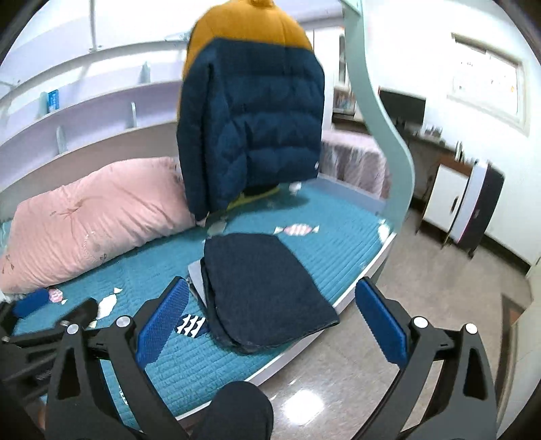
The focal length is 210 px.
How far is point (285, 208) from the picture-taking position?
38.10 inches

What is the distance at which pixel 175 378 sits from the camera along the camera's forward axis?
346mm

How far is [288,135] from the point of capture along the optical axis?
2.373 feet

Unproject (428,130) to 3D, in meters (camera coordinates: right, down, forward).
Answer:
(1.555, -0.875, 1.484)

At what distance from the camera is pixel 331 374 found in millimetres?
682

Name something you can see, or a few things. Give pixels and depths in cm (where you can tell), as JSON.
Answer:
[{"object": "dark-trousered knee", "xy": [236, 413]}, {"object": "dark monitor", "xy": [402, 107], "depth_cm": 155.6}]

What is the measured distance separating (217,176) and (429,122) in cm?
209.3

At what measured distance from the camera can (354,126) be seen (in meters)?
1.93

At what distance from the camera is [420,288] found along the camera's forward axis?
1.01 m

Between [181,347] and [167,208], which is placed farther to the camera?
[167,208]

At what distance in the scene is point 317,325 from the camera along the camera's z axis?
0.42 metres

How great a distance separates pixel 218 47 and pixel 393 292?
139.6cm

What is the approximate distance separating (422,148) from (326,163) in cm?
140.3

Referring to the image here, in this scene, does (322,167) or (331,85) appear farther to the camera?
(331,85)

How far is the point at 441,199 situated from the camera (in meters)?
1.23

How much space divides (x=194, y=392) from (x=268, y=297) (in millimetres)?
303

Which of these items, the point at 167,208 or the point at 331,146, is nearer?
the point at 167,208

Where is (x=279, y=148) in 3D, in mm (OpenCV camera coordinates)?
(33, -263, 740)
